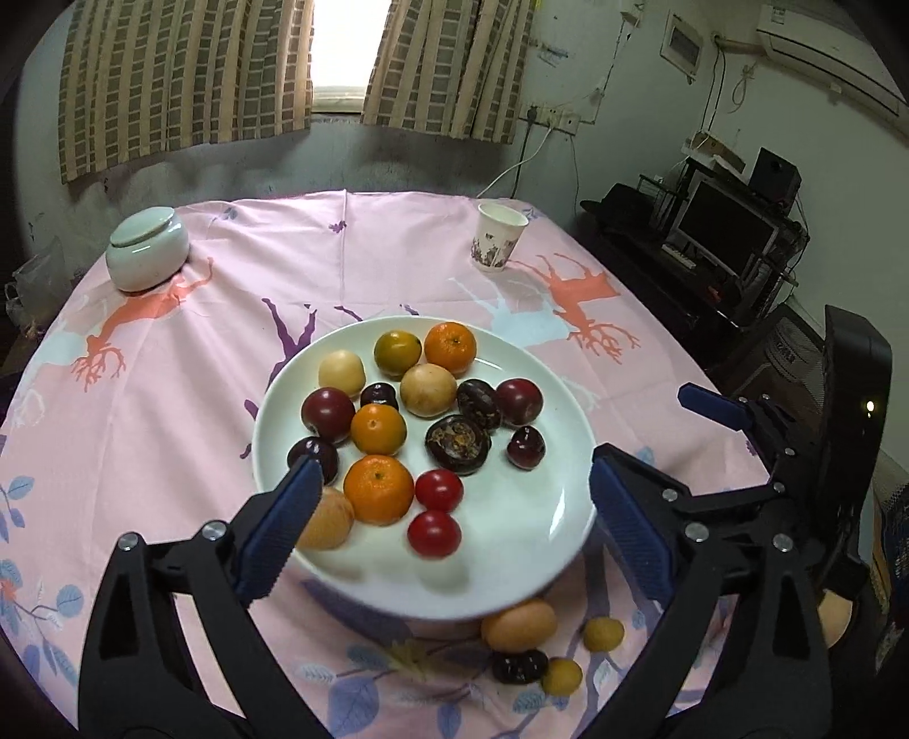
What's the actual width across the patterned paper cup in inches?
That'd be about 2 in.
What's the range from the camera to the tan fruit in inches?
Roughly 6 in from the viewpoint.
What depth would a depth sensor at the camera report for the monitor in inches?
Depth: 40 in.
which one is more distant the white plate or the patterned paper cup
The patterned paper cup is deeper.
Distance of the patterned paper cup at (497, 236) relative to the white plate at (512, 540) in inches?
Roughly 15 in.
